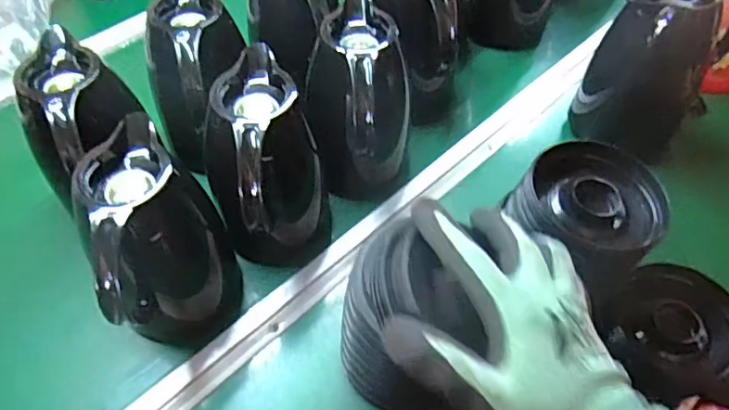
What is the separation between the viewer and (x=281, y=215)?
1.841 ft

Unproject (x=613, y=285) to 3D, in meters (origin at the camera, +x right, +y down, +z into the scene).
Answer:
(0.242, 0.079, 0.544)

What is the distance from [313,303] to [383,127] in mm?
213

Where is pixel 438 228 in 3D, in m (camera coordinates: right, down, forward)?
(0.044, 0.014, 0.330)

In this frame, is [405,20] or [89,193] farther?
[405,20]

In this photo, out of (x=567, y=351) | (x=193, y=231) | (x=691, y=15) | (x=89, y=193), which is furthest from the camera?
(x=691, y=15)

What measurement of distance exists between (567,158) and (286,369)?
342 mm

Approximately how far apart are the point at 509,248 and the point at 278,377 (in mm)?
301

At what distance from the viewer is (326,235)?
0.655 m

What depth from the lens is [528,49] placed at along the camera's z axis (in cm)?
88.7

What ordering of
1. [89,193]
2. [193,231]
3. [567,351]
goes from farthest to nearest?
[193,231]
[89,193]
[567,351]

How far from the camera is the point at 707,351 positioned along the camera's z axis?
534mm

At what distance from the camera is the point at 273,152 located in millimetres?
538

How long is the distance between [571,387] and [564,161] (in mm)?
307

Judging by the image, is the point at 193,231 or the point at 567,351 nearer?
the point at 567,351

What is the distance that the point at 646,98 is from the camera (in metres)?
0.682

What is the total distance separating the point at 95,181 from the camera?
46.5cm

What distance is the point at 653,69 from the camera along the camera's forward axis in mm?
656

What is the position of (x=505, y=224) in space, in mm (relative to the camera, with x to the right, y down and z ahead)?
(91, 13, 361)

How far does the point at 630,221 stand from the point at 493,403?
30.0 centimetres

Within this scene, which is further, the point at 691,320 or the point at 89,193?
the point at 691,320

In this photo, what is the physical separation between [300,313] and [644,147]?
482 mm

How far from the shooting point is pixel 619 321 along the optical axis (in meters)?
0.542
